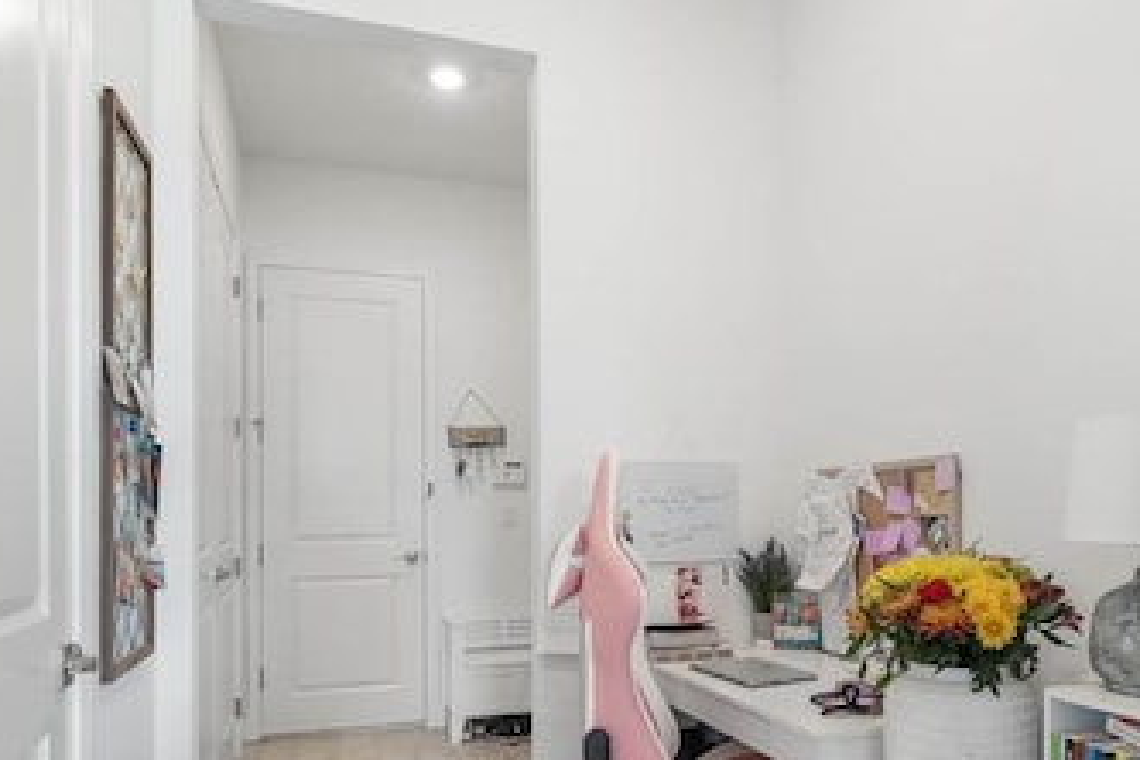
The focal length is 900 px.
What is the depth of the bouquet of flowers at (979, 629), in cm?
153.5
